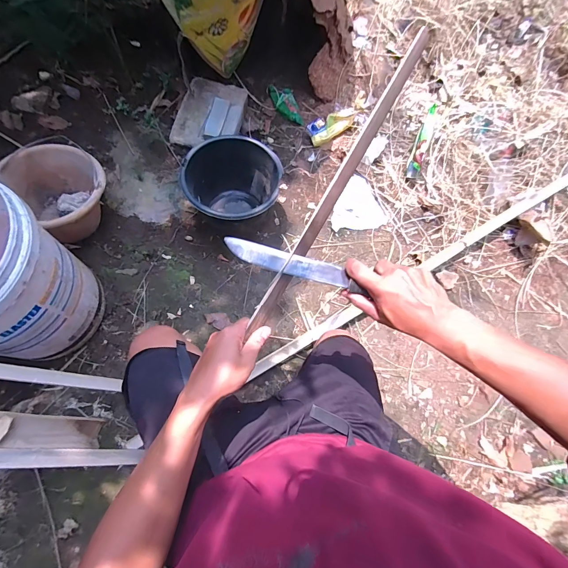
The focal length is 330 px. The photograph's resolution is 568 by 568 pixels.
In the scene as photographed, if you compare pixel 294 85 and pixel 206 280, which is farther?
pixel 294 85

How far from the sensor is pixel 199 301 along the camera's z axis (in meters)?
0.963

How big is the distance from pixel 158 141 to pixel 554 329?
55.82 inches

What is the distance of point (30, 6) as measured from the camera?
3.336 ft

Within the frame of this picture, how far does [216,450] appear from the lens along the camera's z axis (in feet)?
1.742

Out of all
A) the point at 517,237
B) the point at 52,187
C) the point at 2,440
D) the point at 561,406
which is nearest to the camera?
the point at 561,406

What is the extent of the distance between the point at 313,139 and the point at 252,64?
1.180 feet

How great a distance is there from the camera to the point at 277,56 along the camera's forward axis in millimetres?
1251

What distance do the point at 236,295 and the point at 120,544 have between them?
694mm

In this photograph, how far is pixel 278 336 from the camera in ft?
3.129

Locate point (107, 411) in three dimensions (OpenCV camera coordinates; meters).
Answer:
(-0.436, 0.317, 0.807)

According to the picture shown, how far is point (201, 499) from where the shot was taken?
0.445 meters

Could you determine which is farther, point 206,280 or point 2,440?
point 206,280

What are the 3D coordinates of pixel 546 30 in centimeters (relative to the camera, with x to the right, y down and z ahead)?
(93.3, -89.6, 120.6)

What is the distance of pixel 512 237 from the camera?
1107mm

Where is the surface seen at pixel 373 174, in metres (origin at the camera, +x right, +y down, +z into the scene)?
(0.318, -0.388, 1.195)

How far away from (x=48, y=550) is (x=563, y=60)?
205.7 cm

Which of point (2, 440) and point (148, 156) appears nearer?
point (2, 440)

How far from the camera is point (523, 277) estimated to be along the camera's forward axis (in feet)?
3.565

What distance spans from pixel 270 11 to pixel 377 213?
745 millimetres

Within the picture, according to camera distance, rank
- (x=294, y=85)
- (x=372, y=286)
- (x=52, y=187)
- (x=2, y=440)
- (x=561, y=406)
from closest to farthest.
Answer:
(x=561, y=406)
(x=372, y=286)
(x=2, y=440)
(x=52, y=187)
(x=294, y=85)

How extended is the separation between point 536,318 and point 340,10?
46.32 inches

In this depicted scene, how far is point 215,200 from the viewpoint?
113.9cm
